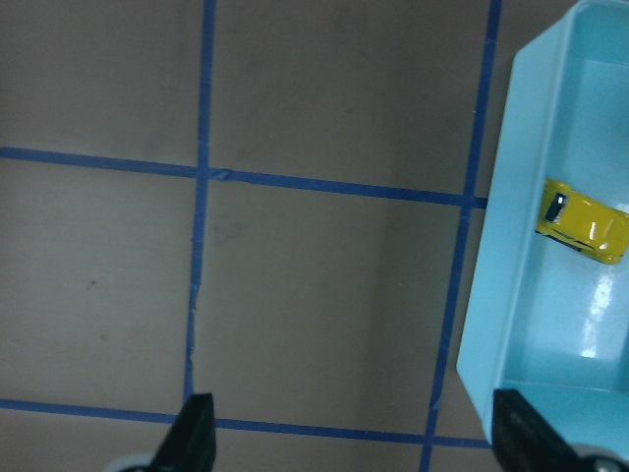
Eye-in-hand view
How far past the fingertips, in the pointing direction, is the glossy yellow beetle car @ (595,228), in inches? 9.0
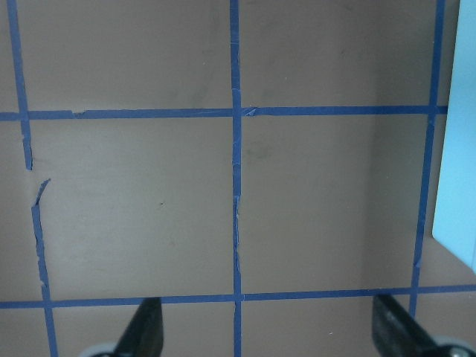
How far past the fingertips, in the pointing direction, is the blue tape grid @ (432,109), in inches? 10.7
